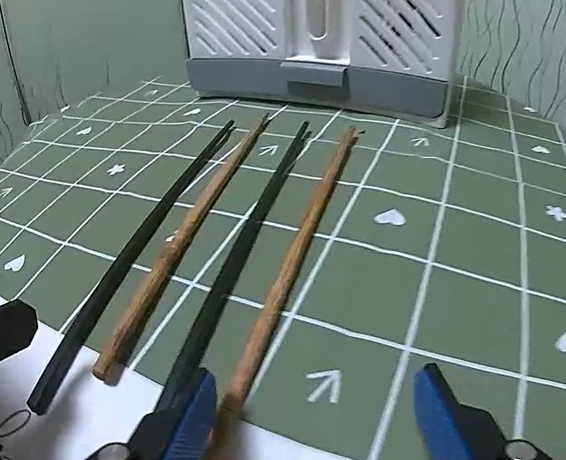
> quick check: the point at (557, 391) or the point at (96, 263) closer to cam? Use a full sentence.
Between the point at (557, 391) and the point at (96, 263), the one closer to the camera is the point at (557, 391).
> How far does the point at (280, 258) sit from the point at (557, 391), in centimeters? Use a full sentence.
The 3D distance between the point at (557, 391) and the point at (280, 258) comes to 13.4 centimetres.
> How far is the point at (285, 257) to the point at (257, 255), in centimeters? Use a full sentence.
Going straight from the point at (285, 257) to the point at (257, 255) covers 1.4 centimetres.
